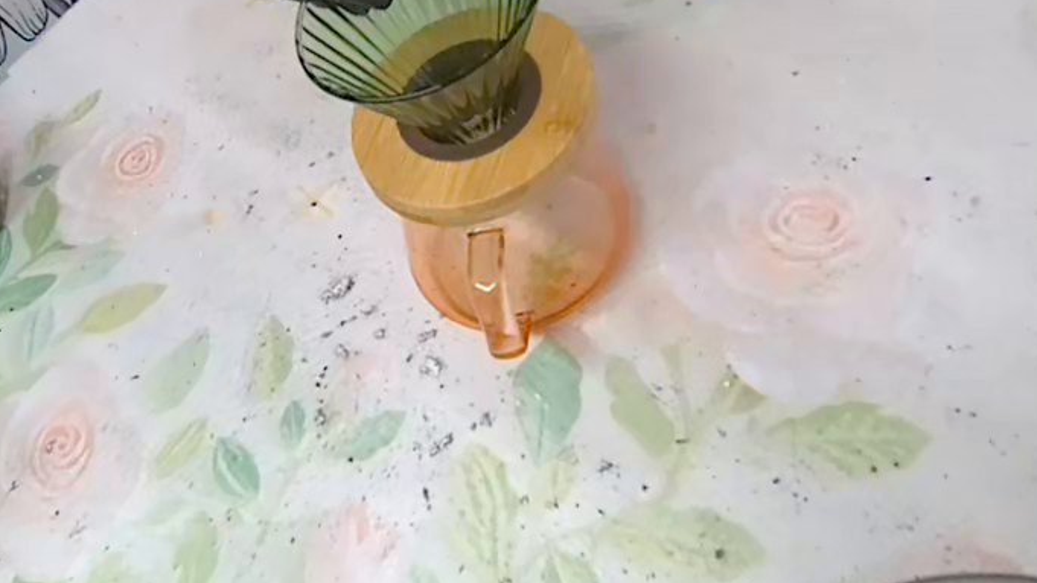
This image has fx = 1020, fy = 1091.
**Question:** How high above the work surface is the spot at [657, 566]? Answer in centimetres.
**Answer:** 0.0 cm

